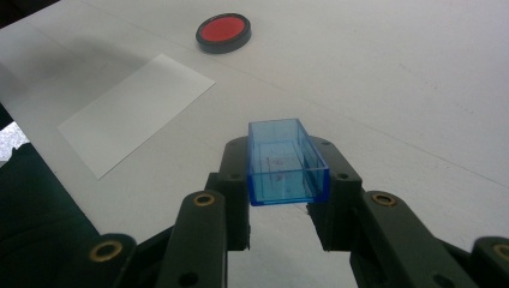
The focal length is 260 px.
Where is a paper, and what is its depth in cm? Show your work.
Position in the image: (107, 130)
Edges: (78, 153), (185, 67)
Size in pixels = sqrt((185 - 78)**2 + (153 - 67)**2) = 137 px
Real size ~ 14.4 cm
Depth = focal length * real size / size in pixels = 260 * 14.4 / 137 = 27.3 cm
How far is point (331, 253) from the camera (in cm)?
16.4
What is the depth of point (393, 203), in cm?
6.9
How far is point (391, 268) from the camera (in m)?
0.052
